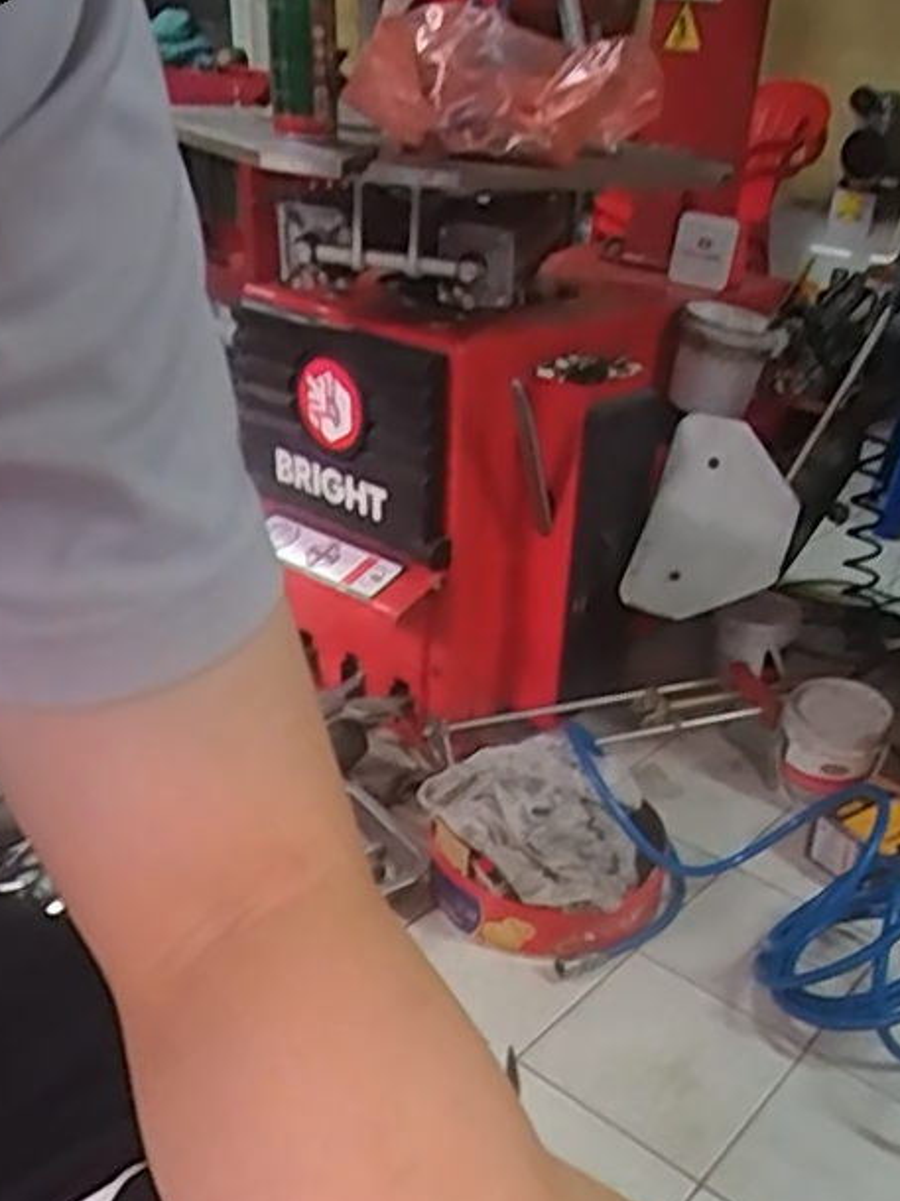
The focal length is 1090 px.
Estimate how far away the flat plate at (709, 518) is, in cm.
123.6
